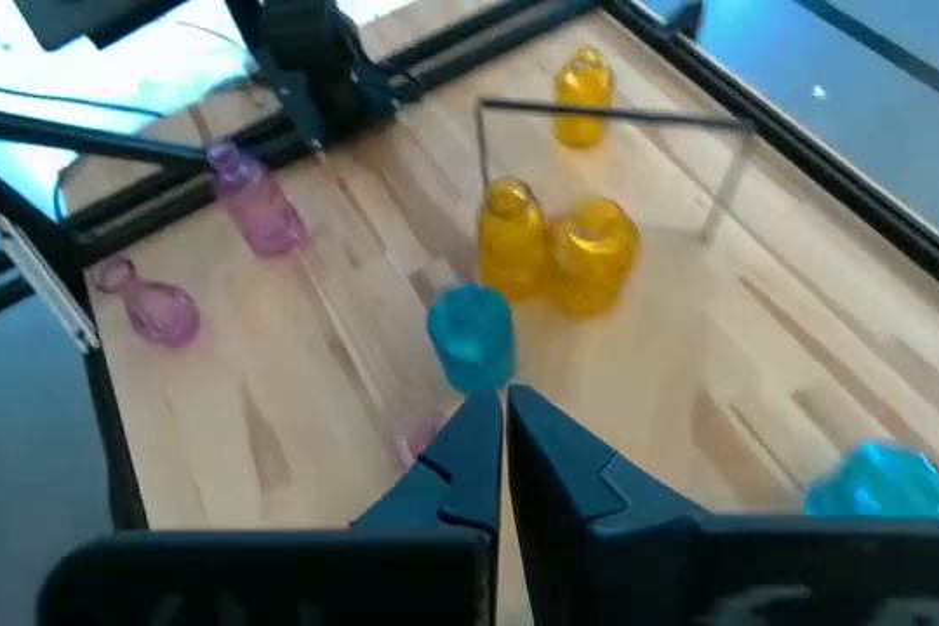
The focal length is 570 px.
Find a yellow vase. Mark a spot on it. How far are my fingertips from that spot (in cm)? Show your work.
Where the fingertips would meet: pixel (501, 409), depth ≈ 10.9 cm
Yellow vase: pixel (512, 218), depth ≈ 42.5 cm
Ahead = object depth − fingertip depth = 42.5 − 10.9 = 31.6 cm
Right of the fingertips ≈ 3.9 cm
Down from the fingertips ≈ -9.0 cm
Straight-line distance = √(ahead² + right² + down²) = √(31.6² + 3.9² + (-9.0)²) = 33.1 cm
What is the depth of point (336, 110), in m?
0.66
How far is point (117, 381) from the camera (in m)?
0.57
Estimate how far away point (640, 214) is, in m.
0.58
